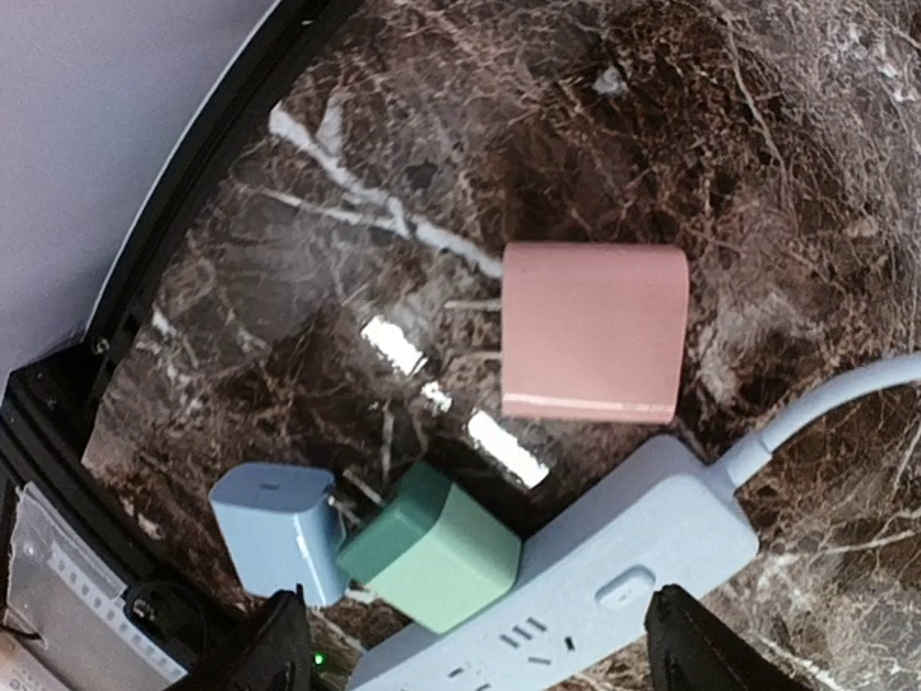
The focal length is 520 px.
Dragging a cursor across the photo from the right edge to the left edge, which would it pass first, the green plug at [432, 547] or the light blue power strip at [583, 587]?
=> the light blue power strip
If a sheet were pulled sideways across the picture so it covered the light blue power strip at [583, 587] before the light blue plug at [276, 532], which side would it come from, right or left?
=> right
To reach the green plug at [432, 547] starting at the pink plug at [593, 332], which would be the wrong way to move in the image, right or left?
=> right
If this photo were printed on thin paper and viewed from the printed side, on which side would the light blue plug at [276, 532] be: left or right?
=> left
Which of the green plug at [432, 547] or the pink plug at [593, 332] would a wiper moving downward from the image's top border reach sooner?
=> the pink plug
